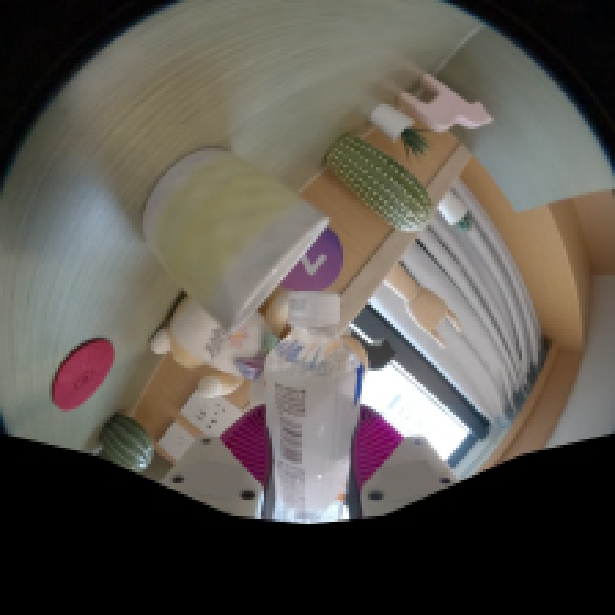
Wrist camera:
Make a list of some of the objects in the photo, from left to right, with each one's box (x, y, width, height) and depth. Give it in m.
pale yellow cup: [143, 148, 186, 184]; 0.097 m
white power socket: [159, 423, 36, 38]; 0.352 m
white power socket: [181, 393, 61, 44]; 0.354 m
purple round coaster: [280, 228, 63, 63]; 0.369 m
green cactus: [324, 135, 110, 98]; 0.286 m
white curtain: [371, 181, 173, 245]; 0.792 m
wooden hand model: [384, 264, 77, 85]; 0.494 m

